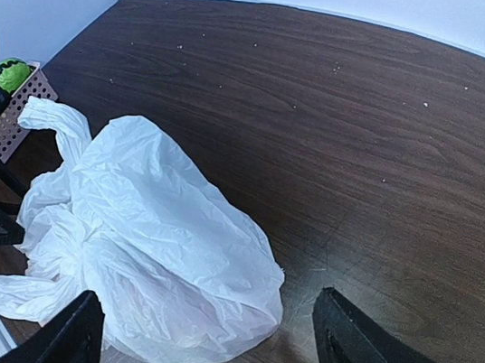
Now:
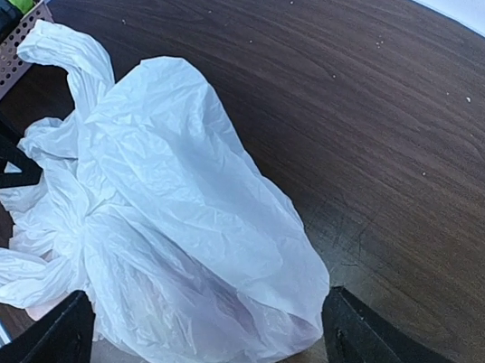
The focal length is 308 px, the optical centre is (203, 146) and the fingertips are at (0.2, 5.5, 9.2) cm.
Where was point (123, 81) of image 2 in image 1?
[97, 138]
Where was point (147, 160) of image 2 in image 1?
[117, 194]
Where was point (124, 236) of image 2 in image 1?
[111, 251]
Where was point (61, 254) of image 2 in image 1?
[66, 274]
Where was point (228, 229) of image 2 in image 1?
[182, 240]
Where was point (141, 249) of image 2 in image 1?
[124, 260]
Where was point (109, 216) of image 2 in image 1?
[101, 239]
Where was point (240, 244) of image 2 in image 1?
[193, 250]
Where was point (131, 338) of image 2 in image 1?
[121, 332]
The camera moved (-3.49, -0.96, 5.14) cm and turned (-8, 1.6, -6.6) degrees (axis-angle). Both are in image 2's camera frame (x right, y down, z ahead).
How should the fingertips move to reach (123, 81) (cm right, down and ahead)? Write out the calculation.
Match in image 1: (97, 138)
Lens distortion: too large to triangulate
Estimated depth ≈ 15.4 cm
Right of the camera ≈ -4.2 cm
Down from the camera ≈ -3.4 cm
From the fingertips = (right, down, depth) − fingertips = (-4.2, -3.4, 15.4) − (0.2, 5.5, 9.2) = (-4.4, -8.9, 6.2) cm
Between the fingers? no
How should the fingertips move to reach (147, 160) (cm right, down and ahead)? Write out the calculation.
Match in image 1: (117, 194)
Lens distortion: small
Corrected for the turn = (117, 194) rotated by (8, -1.6, 6.6) degrees = (106, 140)
Disparity in x = 106 − 147 = -41 px
Pixels from centre = 106 − 203 = -97 px
Depth = (focal length × move right − pixels from centre × move ahead) ÷ disparity = (308 × (-3.49) − (-97) × 5.14) ÷ (-41) = (-1074.92 − (-498.58)) ÷ (-41) = -576.34 ÷ (-41) = 14.1 cm
Right of the camera = (x − centre x) × depth ÷ focal length = (147 − 203) × 14.1 ÷ 308 = -2.6 cm
Down from the camera = (y − centre y) × depth ÷ focal length = (160 − 146) × 14.1 ÷ 308 = 0.6 cm
From the fingertips = (right, down, depth) − fingertips = (-2.6, 0.6, 14.1) − (0.2, 5.5, 9.2) = (-2.8, -4.9, 4.9) cm
Between the fingers? no
